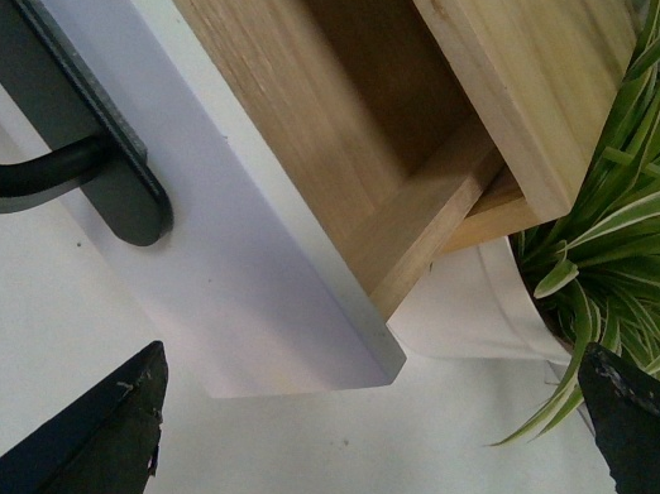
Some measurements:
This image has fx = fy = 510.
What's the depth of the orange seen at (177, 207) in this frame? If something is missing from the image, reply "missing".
missing

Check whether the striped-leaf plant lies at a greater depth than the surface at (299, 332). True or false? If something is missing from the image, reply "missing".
True

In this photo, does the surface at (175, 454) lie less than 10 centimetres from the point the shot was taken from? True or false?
False

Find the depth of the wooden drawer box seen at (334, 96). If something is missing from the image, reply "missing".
22.3 centimetres

